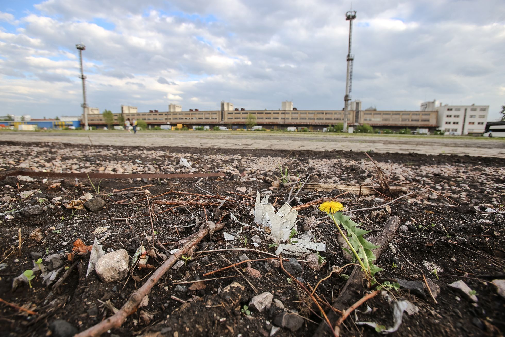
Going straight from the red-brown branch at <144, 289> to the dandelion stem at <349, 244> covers twenty-four centimetres.
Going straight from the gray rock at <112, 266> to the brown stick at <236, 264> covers fifteen centimetres.
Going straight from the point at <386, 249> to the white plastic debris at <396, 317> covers fifteen centimetres.
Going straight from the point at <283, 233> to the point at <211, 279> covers thirteen centimetres.
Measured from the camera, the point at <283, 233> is forty-two centimetres away.
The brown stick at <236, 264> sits thirty-seven centimetres from the camera.
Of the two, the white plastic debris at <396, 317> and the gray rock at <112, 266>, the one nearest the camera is the white plastic debris.
